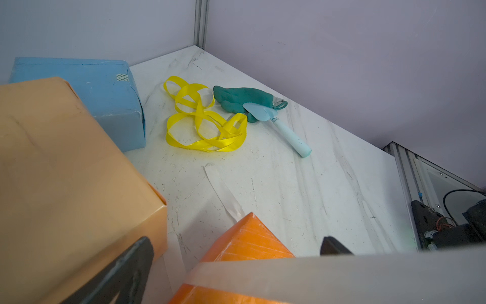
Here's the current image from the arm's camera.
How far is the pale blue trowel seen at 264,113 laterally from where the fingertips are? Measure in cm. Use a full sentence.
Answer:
The left/right gap between the gripper fingers and the pale blue trowel seen at 264,113 measures 5.9 cm to the right.
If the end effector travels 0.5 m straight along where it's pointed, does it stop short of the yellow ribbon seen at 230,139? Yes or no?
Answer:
no
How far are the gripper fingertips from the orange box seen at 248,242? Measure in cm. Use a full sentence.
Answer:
The gap between the jaw tips and the orange box seen at 248,242 is about 7.8 cm.
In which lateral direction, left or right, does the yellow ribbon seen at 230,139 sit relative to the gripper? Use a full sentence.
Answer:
To bring the tool in line with the yellow ribbon seen at 230,139, nudge it left.
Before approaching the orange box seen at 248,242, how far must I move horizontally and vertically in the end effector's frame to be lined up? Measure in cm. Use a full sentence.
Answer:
The sideways and vertical offset from the gripper's axis to the orange box seen at 248,242 is 0.9 cm to the right and 6.1 cm down.
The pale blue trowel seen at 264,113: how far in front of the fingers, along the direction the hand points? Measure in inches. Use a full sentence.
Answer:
Measured along the approach axis, the fingertips are short of the pale blue trowel seen at 264,113 by 13.2 in.
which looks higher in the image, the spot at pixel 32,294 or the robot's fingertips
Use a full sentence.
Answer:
The robot's fingertips are higher in the image.
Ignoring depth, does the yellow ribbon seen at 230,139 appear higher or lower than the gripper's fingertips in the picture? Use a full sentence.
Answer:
In the picture, the yellow ribbon seen at 230,139 appears higher than the gripper's fingertips.
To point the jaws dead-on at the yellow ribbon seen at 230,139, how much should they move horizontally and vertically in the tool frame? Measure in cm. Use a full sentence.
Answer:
The sideways and vertical offset from the gripper's axis to the yellow ribbon seen at 230,139 is 1.7 cm to the left and 4.4 cm down.
